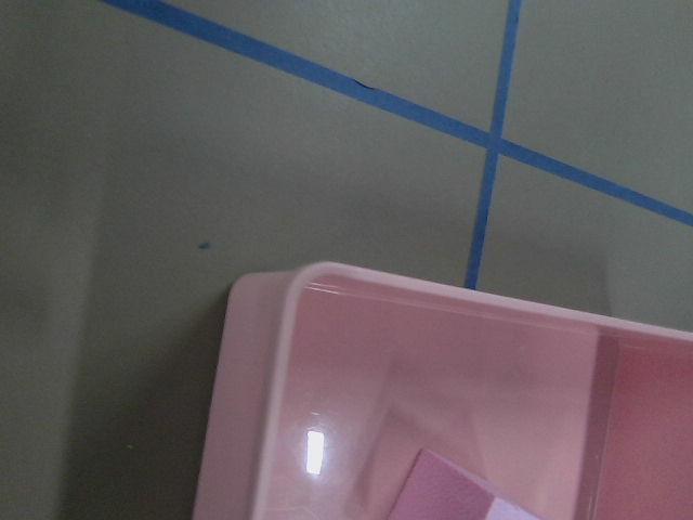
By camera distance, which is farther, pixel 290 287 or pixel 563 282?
pixel 563 282

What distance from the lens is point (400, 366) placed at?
294 millimetres

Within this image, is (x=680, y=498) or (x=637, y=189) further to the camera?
(x=637, y=189)

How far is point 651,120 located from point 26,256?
42.6cm

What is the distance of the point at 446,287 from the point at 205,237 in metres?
0.122

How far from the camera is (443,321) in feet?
1.006

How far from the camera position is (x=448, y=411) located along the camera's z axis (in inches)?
12.29

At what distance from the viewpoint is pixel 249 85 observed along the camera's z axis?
248 mm

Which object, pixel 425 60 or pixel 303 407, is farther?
pixel 425 60

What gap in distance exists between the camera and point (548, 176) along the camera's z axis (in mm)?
343

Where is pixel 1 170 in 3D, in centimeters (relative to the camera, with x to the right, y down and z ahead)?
(-14.0, -3.7, 20.4)

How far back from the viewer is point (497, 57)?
0.318m

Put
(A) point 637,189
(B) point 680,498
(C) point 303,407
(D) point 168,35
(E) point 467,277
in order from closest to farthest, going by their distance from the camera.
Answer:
1. (D) point 168,35
2. (C) point 303,407
3. (E) point 467,277
4. (B) point 680,498
5. (A) point 637,189

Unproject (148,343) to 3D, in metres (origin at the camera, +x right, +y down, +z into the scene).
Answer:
(-0.091, 0.038, 0.232)

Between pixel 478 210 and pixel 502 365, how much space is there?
10.3 centimetres

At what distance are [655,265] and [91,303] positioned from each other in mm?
403

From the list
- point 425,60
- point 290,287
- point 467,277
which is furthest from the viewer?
point 467,277

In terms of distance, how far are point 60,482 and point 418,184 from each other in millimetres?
233

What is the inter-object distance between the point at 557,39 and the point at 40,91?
12.25 inches

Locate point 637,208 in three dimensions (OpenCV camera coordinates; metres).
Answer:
(0.225, -0.041, 0.388)

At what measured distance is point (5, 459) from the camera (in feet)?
0.687

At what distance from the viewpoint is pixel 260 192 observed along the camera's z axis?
253 millimetres

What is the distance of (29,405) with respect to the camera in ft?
0.697
